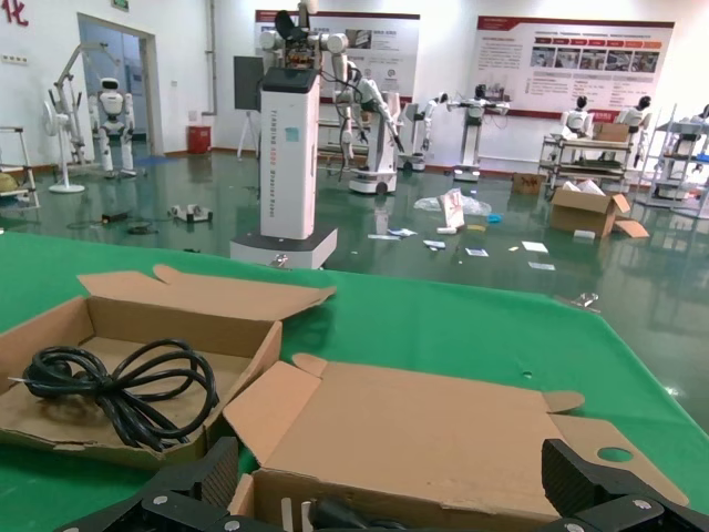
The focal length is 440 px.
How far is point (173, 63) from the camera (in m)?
6.288
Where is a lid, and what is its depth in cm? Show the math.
Position in the image: (217, 296)
Endpoints: (80, 276), (312, 306)
Size in pixels = sqrt((312 - 80)^2 + (306 - 276)^2) = 234 px
Actual size: about 31.1 cm
Depth = focal length * actual size / size in pixels = 440 * 31.1 / 234 = 58.5 cm
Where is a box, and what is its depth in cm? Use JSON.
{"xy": [225, 316], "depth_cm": 50.7}
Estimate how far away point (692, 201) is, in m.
5.454
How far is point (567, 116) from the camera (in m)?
5.761
